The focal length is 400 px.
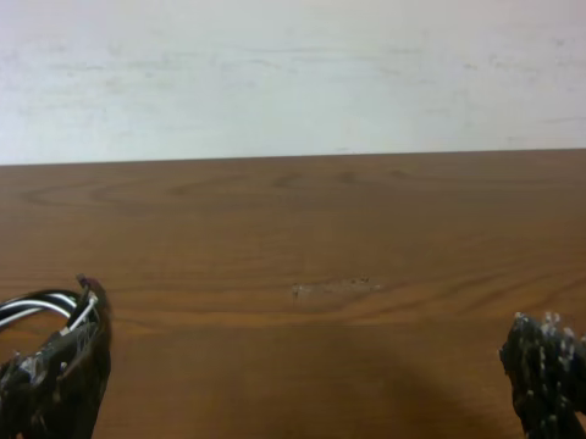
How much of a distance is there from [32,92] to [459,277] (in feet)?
1.980

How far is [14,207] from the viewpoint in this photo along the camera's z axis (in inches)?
19.58

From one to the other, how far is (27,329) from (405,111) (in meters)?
0.535

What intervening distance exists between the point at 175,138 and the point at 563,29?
57.6cm

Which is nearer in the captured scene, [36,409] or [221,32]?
[36,409]

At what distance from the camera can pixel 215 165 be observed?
596 mm

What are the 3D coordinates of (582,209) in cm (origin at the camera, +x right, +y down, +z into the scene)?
(35.2, -1.3, 47.2)

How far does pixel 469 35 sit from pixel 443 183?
209 mm

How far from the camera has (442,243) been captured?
0.418m

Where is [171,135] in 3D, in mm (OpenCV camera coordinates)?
(-183, -126, 597)

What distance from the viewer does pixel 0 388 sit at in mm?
65

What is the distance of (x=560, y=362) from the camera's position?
7.4cm

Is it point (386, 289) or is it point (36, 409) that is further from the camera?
point (386, 289)

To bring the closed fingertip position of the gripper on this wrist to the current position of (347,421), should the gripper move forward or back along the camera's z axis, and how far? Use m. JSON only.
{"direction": "forward", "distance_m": 0.160}

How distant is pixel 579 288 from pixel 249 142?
451mm

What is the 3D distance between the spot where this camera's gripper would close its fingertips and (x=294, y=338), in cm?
22.7

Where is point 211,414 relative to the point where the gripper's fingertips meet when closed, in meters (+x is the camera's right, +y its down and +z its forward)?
(-0.054, 0.094, 0.167)

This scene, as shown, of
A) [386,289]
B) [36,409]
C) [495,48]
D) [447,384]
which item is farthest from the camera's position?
[495,48]

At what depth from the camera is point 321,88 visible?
22.44 inches

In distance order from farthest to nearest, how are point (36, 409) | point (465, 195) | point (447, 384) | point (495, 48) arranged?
point (495, 48)
point (465, 195)
point (447, 384)
point (36, 409)

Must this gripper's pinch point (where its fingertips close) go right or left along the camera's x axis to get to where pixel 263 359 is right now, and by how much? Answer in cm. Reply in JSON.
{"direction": "left", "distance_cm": 2.3}

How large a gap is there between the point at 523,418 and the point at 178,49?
1.856 ft

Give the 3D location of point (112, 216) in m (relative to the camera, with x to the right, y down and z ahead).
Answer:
(-0.216, -0.004, 0.477)

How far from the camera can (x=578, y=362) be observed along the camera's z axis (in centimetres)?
7.1

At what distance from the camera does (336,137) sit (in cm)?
60.9

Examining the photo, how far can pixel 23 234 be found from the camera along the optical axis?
1.463 feet
